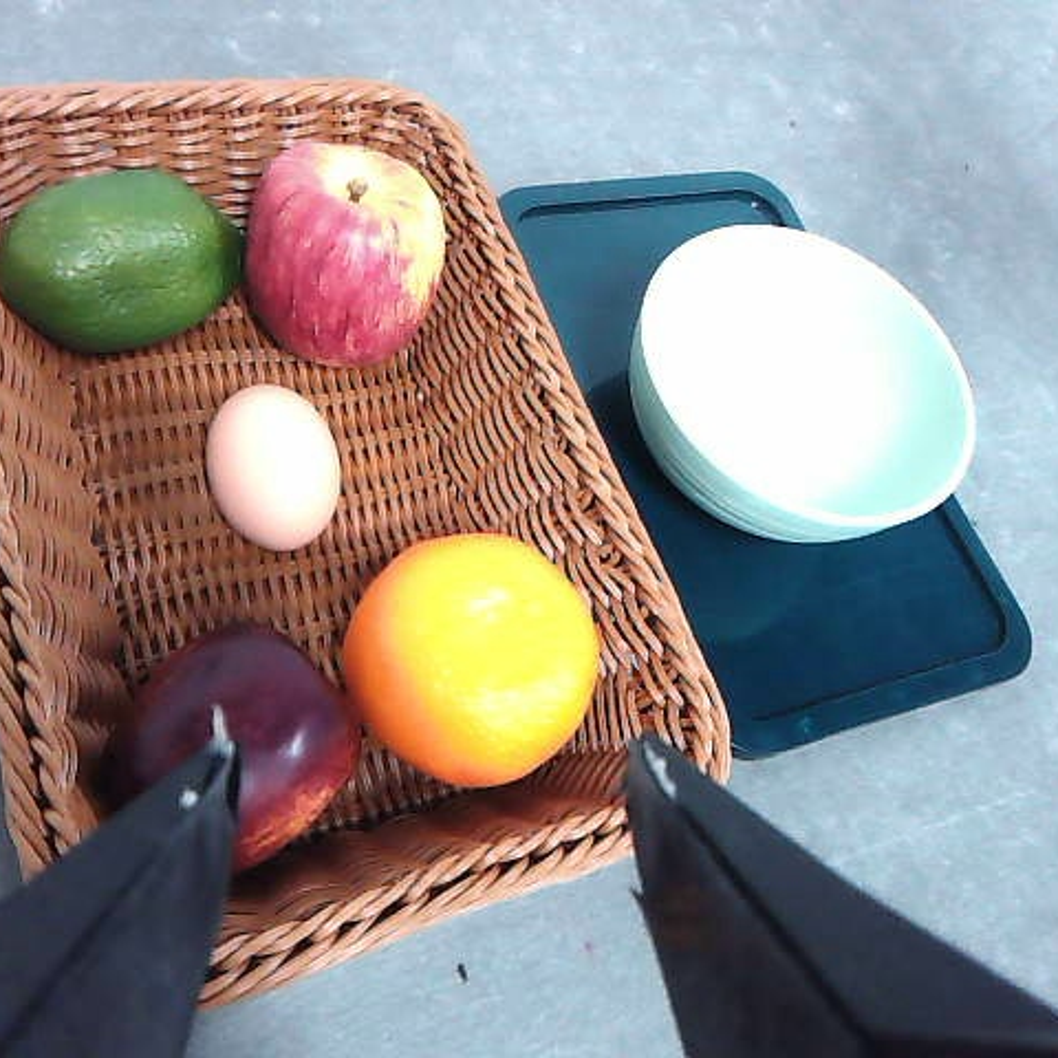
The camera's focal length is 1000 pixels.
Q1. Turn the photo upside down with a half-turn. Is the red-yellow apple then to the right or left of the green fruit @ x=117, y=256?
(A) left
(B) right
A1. (A)

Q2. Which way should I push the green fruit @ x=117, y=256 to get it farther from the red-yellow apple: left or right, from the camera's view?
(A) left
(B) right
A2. (A)

